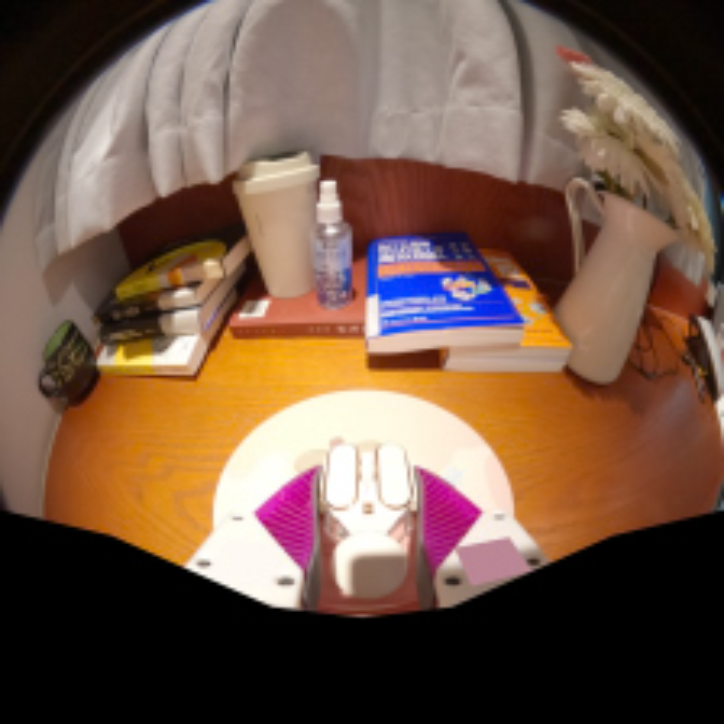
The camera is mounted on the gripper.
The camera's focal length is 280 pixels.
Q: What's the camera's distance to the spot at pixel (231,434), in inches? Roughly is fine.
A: 9 inches
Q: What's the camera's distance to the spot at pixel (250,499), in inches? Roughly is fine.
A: 7 inches
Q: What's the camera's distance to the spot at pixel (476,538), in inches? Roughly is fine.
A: 3 inches
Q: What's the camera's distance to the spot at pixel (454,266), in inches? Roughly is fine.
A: 12 inches
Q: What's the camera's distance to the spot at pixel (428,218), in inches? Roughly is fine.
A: 14 inches
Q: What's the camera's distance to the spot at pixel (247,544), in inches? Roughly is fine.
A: 3 inches
